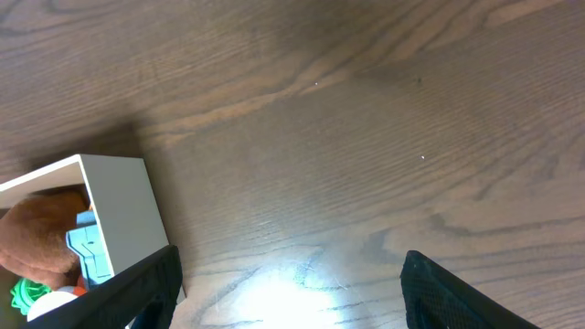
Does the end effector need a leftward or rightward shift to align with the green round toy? left
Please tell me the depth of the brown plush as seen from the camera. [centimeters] 30.5 cm
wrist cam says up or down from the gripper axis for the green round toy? down
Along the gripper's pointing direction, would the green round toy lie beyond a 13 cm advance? yes
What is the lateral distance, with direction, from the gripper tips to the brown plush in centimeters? left by 26.3 cm
